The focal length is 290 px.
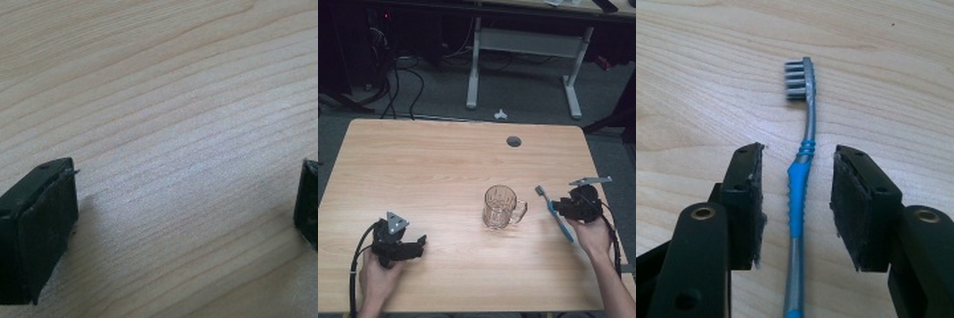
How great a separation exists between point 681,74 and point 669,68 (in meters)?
0.011

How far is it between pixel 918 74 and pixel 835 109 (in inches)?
2.25

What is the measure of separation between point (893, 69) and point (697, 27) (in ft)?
0.440

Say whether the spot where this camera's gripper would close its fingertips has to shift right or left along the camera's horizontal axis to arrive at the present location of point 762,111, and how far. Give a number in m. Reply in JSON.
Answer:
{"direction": "left", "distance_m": 0.020}

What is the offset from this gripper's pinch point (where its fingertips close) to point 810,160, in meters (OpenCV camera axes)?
(0.007, -0.005, 0.038)

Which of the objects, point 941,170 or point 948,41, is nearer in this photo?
point 941,170

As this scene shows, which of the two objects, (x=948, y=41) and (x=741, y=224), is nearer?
(x=741, y=224)

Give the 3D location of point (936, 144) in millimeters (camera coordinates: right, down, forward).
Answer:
(77, -8, 164)

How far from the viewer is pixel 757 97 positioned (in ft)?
0.572

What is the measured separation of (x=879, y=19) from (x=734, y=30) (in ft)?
0.321

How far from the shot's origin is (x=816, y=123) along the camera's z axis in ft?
0.551

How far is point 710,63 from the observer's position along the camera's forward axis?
18.4 cm

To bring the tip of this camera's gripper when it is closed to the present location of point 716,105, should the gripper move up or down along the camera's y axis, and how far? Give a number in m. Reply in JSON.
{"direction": "up", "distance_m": 0.039}

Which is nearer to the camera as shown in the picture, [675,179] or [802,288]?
[802,288]

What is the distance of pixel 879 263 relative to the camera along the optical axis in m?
0.080

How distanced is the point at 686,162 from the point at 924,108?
140mm

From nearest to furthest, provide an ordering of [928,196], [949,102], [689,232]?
[689,232] → [928,196] → [949,102]

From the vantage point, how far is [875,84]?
0.585ft

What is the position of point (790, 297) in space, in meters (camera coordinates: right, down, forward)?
(-0.002, 0.061, 0.126)

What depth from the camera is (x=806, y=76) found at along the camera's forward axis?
0.167 meters

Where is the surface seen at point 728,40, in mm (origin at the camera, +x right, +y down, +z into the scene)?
(-45, -80, 191)

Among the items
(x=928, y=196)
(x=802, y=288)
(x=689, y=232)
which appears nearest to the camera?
(x=689, y=232)

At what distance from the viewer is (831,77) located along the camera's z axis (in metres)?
0.180

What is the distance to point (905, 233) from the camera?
0.232 ft

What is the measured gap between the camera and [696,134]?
0.165 m

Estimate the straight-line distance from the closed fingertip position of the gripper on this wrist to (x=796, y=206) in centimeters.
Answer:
3.1

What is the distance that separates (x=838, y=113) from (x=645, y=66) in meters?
0.129
